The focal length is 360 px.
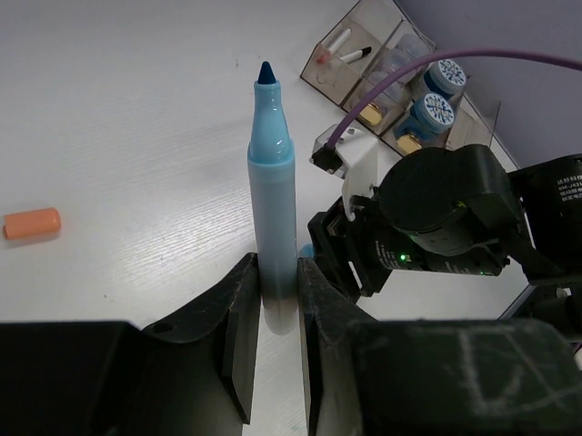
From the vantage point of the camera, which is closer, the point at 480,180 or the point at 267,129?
the point at 267,129

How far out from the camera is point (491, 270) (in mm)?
259

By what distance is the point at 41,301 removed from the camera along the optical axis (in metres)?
0.30

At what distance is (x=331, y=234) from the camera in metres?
0.32

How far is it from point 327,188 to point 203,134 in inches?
6.90

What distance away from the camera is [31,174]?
0.34m

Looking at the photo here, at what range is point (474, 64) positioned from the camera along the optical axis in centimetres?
74.3

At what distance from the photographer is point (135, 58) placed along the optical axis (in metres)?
0.44

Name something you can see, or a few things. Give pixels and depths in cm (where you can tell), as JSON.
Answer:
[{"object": "clear divided tray", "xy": [332, 84]}, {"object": "tiny orange stub", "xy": [32, 223], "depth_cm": 31.0}, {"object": "uncapped light-blue marker", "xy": [274, 181], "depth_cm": 10.7}]

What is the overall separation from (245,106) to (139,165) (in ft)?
0.56

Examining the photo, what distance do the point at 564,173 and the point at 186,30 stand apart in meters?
0.48

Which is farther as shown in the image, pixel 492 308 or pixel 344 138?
pixel 492 308

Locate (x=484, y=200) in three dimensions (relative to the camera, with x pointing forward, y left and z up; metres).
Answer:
(0.203, -0.109, 0.013)

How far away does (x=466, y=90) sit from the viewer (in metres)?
0.77

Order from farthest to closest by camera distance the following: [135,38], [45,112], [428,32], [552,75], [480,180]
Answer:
[428,32]
[552,75]
[135,38]
[45,112]
[480,180]

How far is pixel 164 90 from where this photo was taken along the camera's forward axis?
0.44m

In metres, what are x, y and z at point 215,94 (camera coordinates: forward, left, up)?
(0.469, 0.103, 0.171)
